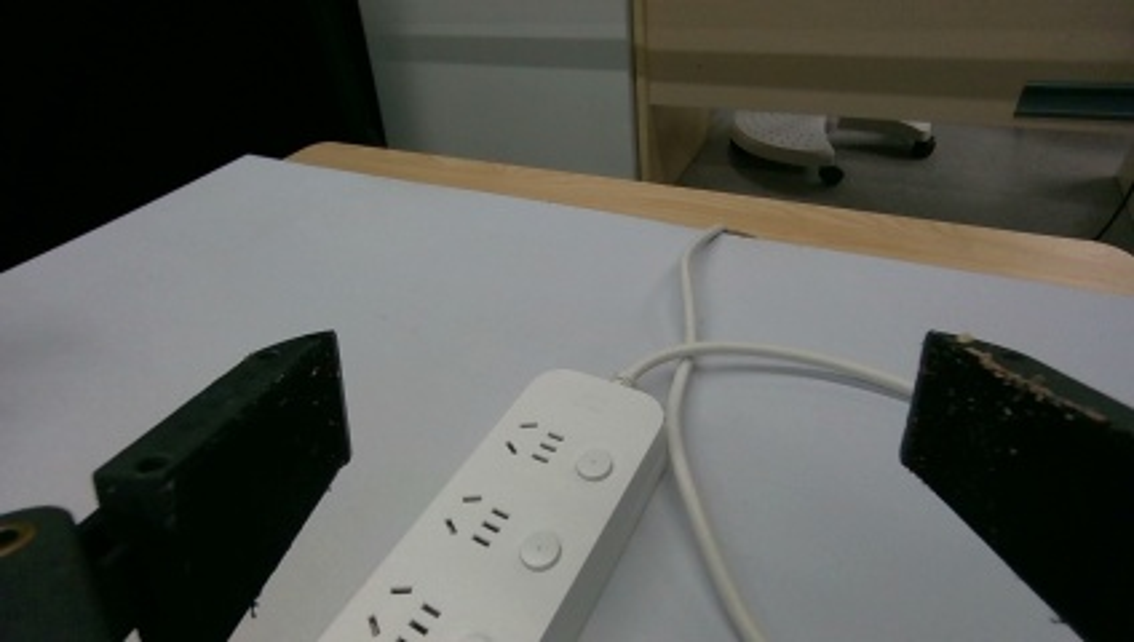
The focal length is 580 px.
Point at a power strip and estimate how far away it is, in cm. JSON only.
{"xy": [493, 573], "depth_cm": 20.4}
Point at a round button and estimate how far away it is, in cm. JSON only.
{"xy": [541, 549], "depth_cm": 20.8}
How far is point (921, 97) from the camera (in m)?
1.254
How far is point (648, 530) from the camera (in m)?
0.245
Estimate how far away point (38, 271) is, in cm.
50.6
